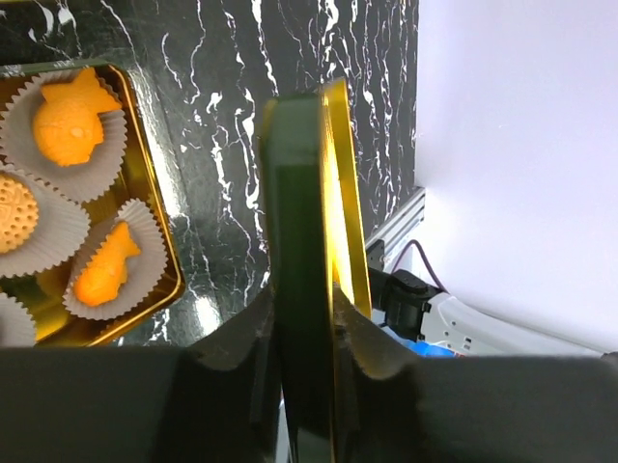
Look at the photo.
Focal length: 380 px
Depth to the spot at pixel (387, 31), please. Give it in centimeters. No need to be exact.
Its depth is about 55 cm.
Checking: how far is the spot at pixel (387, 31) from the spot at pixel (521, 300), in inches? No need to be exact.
The distance is about 24 in.
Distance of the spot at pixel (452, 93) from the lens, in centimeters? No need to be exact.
Approximately 69 cm.
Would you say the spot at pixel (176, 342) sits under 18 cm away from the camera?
yes
